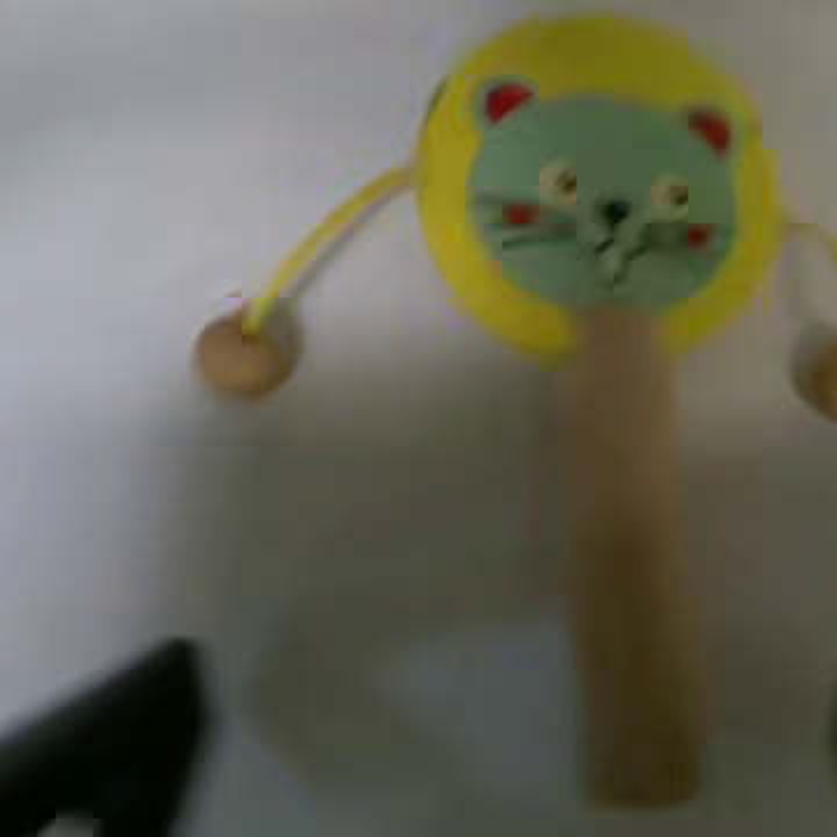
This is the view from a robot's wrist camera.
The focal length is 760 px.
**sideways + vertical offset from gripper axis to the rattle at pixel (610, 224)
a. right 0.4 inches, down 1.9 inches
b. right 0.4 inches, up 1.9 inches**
b. right 0.4 inches, up 1.9 inches

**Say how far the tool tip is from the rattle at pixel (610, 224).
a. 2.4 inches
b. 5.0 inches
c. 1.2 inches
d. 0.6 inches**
a. 2.4 inches

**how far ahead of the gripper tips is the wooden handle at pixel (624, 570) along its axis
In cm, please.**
1.0 centimeters

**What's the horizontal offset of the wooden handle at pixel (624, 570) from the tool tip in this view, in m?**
right 0.012 meters

